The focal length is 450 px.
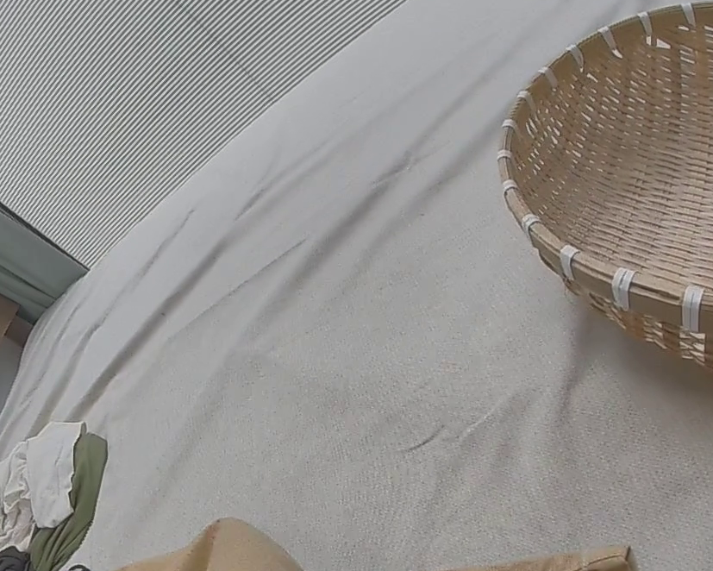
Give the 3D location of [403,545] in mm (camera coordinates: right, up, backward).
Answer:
(35, -144, -236)

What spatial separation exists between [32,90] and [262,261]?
0.982 m

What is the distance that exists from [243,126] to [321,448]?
109.1cm

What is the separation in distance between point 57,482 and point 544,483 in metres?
0.531

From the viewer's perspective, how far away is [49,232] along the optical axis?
1175 millimetres

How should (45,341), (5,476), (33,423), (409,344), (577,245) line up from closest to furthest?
(577,245) < (409,344) < (5,476) < (33,423) < (45,341)

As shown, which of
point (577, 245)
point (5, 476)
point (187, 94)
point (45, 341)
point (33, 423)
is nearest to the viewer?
point (577, 245)

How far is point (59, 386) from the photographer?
0.701 m

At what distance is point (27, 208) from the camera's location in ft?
3.669

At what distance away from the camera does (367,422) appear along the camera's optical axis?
0.312 meters

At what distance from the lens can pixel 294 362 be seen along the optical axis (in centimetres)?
39.5

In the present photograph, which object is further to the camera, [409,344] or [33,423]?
[33,423]

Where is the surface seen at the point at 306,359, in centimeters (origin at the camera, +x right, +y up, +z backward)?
(-4.2, -6.3, -38.9)

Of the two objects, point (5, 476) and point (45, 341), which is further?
point (45, 341)

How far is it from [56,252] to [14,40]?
2.018 feet

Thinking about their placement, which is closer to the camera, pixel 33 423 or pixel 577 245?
pixel 577 245

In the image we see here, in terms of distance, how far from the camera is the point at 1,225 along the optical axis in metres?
1.026

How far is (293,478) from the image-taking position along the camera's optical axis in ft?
1.012

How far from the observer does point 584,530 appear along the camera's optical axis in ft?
0.649

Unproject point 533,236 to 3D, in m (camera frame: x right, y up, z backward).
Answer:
(0.089, 0.026, -0.235)

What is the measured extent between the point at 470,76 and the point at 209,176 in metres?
0.611

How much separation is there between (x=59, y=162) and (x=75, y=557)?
3.689 feet

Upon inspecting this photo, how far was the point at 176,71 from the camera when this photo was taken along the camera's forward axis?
1086 millimetres
